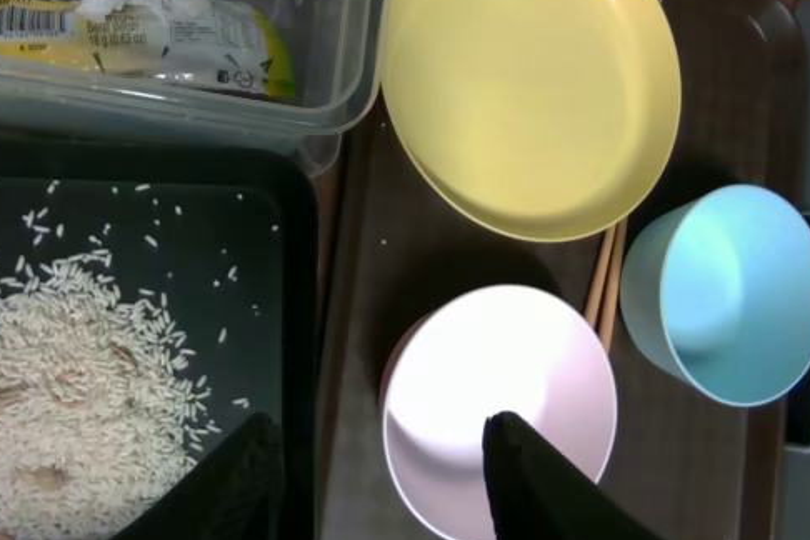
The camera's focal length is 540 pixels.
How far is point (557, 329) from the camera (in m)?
0.273
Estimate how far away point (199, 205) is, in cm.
25.4
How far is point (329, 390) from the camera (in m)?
0.270
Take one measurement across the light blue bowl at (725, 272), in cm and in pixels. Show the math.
True span ≈ 11.8 cm
Opposite edges: (682, 206), (777, 397)
Span in the image = √((777 − 682)² + (397 − 206)²) = 213 px
